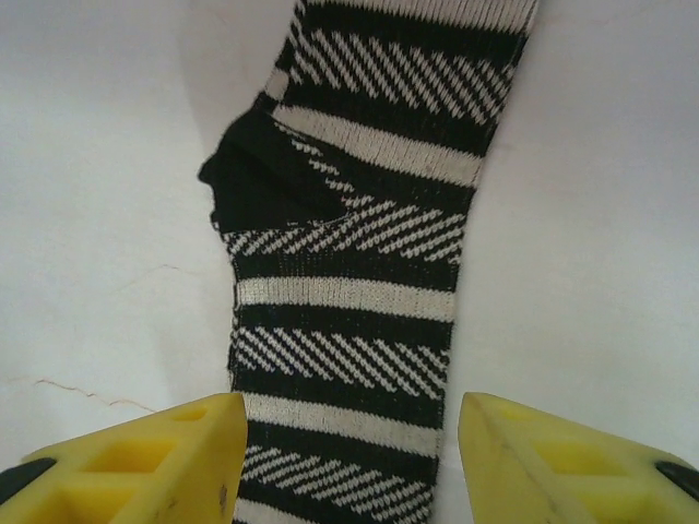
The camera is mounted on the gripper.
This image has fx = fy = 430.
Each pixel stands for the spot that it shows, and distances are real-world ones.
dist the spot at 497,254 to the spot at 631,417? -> About 6.4 cm
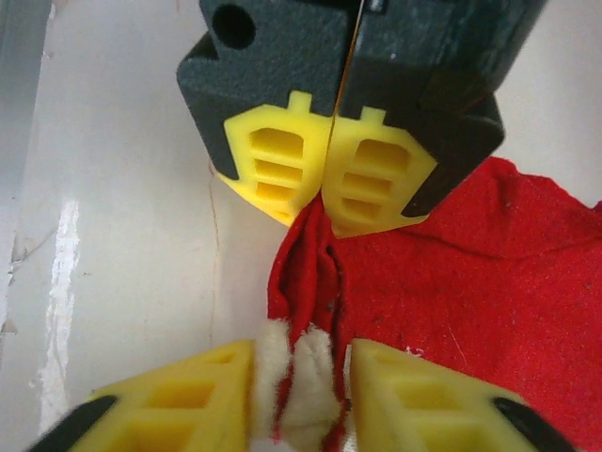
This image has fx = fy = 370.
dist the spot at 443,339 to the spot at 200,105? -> About 9.3 cm
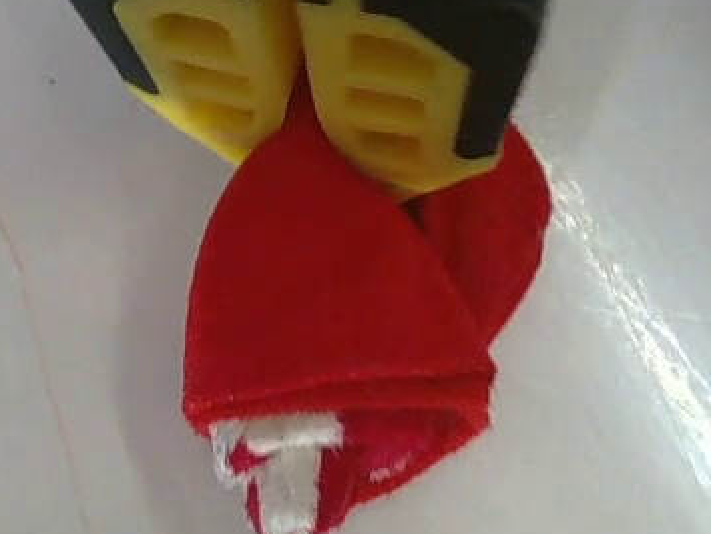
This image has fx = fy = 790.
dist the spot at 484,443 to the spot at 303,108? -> About 6.7 cm
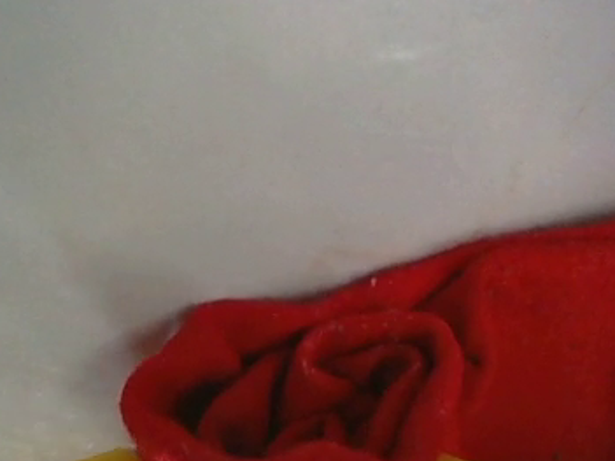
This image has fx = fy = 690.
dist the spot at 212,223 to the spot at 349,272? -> About 2.3 cm
